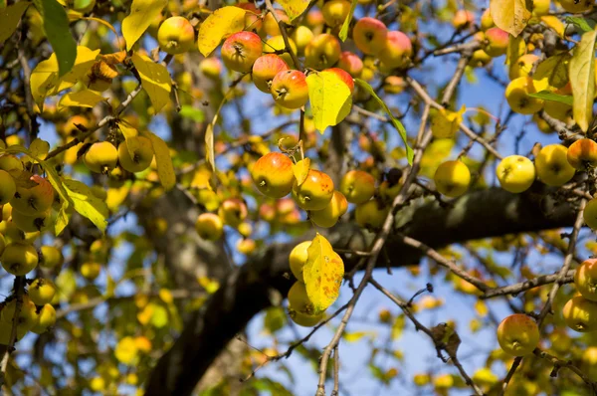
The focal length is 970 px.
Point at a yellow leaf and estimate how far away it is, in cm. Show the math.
Location: (322, 274)
Opposite edges: (320, 235), (322, 310)
Apparent span = √((322 - 320)² + (310 - 235)²) = 75 px
Real span ≈ 5.7 cm
Depth = focal length × real span / apparent span = 970 × 5.7 / 75 = 73.7 cm
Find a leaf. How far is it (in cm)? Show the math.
Location: (583, 80)
Opposite edges: (582, 129), (586, 32)
Apparent span = √((586 - 582)² + (129 - 32)²) = 97 px
Real span ≈ 6.2 cm
Depth = focal length × real span / apparent span = 970 × 6.2 / 97 = 62.0 cm
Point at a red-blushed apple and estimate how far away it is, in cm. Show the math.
Location: (274, 175)
Opposite edges: (268, 153), (279, 197)
Apparent span = √((279 - 268)² + (197 - 153)²) = 45 px
Real span ≈ 3.5 cm
Depth = focal length × real span / apparent span = 970 × 3.5 / 45 = 75.4 cm
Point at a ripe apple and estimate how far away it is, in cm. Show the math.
Location: (518, 334)
Opposite edges: (507, 316), (529, 353)
Apparent span = √((529 - 507)² + (353 - 316)²) = 43 px
Real span ≈ 3.6 cm
Depth = focal length × real span / apparent span = 970 × 3.6 / 43 = 81.2 cm
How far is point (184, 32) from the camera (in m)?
0.86
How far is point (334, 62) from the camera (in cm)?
93.8
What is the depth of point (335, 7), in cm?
96.4
